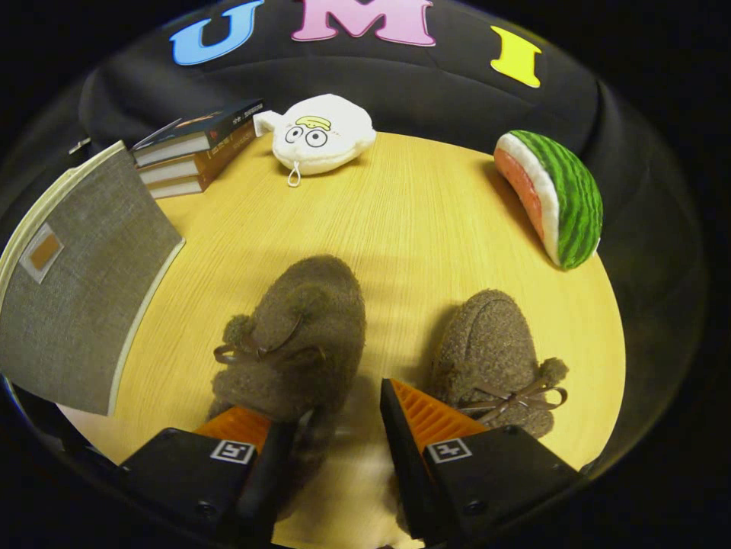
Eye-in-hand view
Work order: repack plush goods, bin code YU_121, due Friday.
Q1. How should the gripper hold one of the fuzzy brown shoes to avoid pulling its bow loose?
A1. Gently, away from the laces

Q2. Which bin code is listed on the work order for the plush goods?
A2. The bin code listed is YU_121.

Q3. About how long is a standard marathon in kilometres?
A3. About 42 kilometres

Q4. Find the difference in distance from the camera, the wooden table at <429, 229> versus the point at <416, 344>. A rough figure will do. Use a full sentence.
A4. How much farther the wooden table at <429, 229> is than the point at <416, 344> from the camera: 3 in.

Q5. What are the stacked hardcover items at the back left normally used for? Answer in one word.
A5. Reading

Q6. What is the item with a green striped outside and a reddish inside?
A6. It is a soft toy slice of watermelon.

